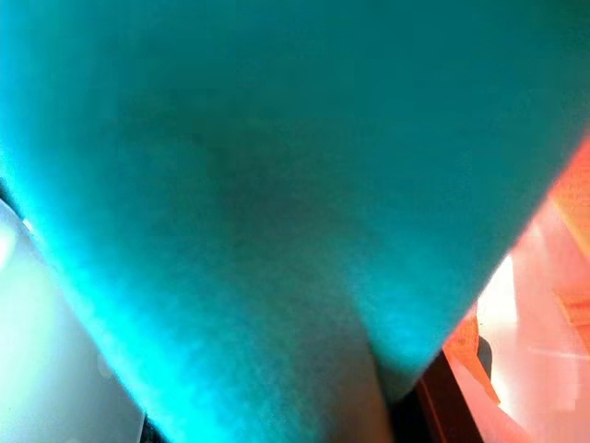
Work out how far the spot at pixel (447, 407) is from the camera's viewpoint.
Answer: roughly 0.060 meters
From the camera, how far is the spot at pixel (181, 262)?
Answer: roughly 0.067 meters
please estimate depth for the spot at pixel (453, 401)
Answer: roughly 0.060 meters
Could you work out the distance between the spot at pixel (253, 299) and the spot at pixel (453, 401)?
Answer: roughly 0.038 meters
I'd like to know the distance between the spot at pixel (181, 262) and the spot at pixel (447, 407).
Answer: roughly 0.052 meters
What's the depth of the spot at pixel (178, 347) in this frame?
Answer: roughly 0.063 meters
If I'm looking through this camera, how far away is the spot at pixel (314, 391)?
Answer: roughly 0.057 meters
